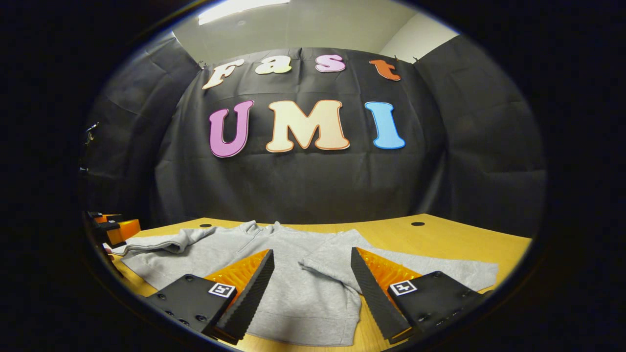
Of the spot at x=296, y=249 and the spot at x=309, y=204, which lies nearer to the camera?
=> The spot at x=296, y=249
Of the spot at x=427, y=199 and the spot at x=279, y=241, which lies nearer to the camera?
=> The spot at x=279, y=241
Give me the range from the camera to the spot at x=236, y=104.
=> Approx. 665mm
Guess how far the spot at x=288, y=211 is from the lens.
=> Approx. 669mm
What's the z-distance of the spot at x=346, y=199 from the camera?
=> Approx. 662mm
